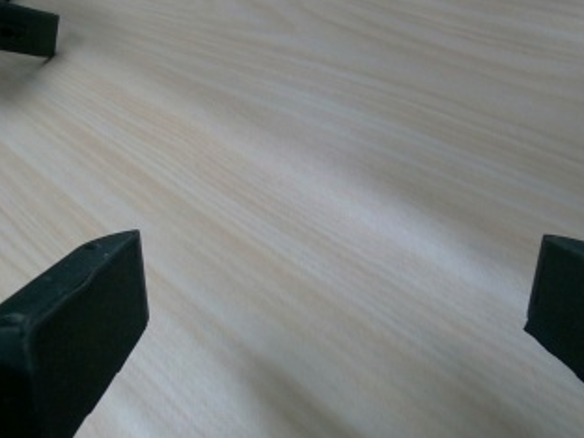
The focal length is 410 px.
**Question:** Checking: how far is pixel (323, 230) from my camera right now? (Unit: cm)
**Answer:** The camera is 14.6 cm from pixel (323, 230).

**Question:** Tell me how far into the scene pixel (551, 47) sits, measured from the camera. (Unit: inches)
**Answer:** The camera is 6.5 in from pixel (551, 47).

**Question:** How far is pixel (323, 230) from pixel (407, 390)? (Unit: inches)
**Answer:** Roughly 2.3 in in a straight line.

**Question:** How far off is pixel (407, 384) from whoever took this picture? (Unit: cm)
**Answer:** Estimated at 11.5 cm.

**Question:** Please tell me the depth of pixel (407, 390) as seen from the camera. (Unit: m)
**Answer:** Roughly 0.115 m.

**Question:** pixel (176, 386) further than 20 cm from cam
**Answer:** nope

